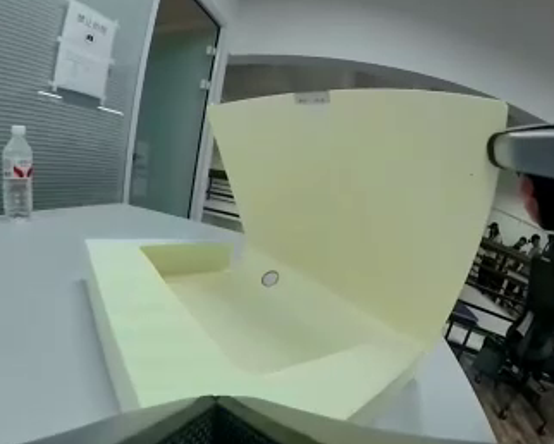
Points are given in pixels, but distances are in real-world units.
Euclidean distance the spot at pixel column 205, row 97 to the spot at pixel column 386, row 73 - 61.6 in
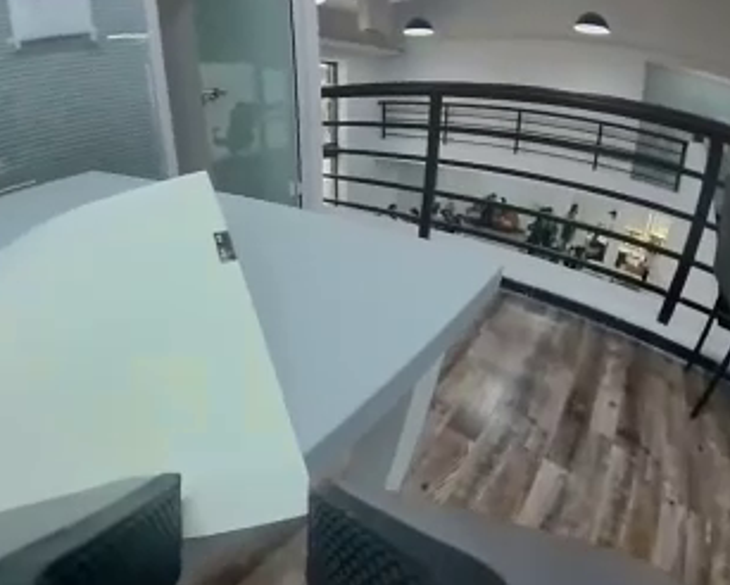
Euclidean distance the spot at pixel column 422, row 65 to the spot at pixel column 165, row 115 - 163.8 in
